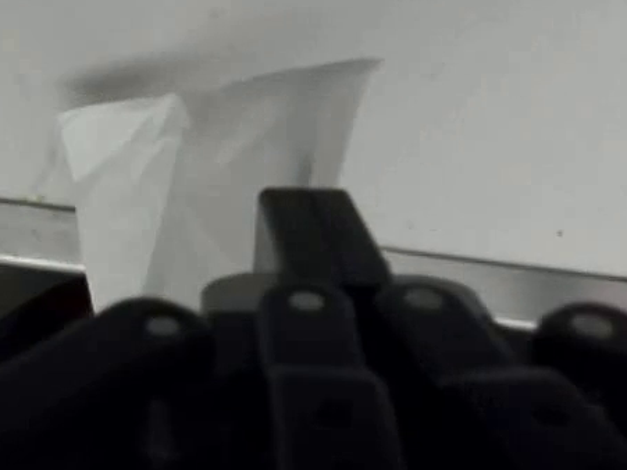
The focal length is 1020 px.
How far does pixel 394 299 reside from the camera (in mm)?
135

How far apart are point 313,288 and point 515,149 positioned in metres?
0.170

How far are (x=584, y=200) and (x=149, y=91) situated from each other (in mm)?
123

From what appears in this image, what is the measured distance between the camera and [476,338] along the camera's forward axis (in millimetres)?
127

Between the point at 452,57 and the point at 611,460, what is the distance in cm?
19.6

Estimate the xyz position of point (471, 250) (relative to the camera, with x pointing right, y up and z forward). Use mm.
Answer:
(42, -4, 299)

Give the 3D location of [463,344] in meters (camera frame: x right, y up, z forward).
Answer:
(0.017, -0.012, 0.125)

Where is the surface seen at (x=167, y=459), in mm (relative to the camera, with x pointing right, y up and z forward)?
(-18, -27, 124)

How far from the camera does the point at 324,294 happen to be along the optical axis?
13.4 cm

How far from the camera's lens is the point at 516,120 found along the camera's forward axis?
0.955 feet

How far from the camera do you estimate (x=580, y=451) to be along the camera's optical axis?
0.101m

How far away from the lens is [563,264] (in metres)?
0.304

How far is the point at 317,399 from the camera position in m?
0.103

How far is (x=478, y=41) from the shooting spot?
0.932ft

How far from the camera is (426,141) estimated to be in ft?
0.946
